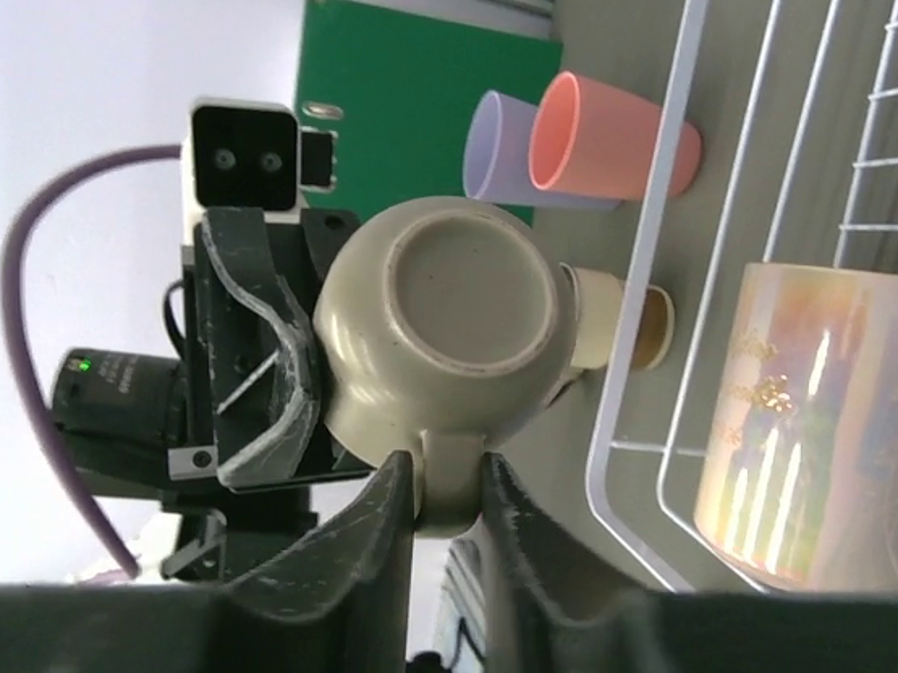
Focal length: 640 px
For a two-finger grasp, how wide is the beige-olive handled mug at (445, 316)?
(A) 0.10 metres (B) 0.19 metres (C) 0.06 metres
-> (C)
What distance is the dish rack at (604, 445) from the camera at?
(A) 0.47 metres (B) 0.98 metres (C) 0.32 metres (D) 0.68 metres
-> (C)
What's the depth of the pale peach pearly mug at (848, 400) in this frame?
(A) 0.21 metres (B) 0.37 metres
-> (A)
